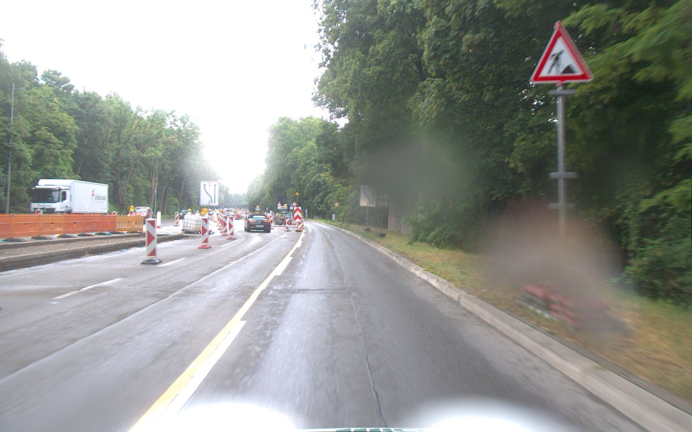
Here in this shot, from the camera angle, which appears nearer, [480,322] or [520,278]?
[480,322]

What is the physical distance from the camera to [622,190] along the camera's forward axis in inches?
538

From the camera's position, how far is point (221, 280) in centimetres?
1298

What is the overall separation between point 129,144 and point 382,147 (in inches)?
1933

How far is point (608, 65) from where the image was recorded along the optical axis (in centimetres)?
891

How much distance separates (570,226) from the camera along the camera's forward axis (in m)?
18.0

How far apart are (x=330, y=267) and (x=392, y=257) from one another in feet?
13.8

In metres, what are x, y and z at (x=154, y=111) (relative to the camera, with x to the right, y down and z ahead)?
(-24.54, -11.99, 72.28)

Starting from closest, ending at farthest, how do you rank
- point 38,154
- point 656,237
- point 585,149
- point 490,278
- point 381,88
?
1. point 490,278
2. point 656,237
3. point 585,149
4. point 381,88
5. point 38,154

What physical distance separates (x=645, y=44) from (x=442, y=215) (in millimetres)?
16954

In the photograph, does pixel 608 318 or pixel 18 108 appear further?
pixel 18 108

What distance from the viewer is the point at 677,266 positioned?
41.4ft

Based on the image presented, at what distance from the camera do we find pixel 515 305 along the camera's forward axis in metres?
8.74

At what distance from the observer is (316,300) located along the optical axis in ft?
33.5

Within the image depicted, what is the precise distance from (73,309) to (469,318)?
600 centimetres

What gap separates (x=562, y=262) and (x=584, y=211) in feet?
5.64

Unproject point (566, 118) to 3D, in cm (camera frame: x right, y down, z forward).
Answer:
(541, -226, 1462)

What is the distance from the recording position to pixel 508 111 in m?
17.2

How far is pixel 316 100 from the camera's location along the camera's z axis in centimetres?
5769

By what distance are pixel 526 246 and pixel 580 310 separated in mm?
15837

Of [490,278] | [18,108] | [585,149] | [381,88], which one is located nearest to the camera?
[490,278]

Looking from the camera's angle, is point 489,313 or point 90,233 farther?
point 90,233

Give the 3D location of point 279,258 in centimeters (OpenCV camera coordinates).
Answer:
(-242, 146, 1944)
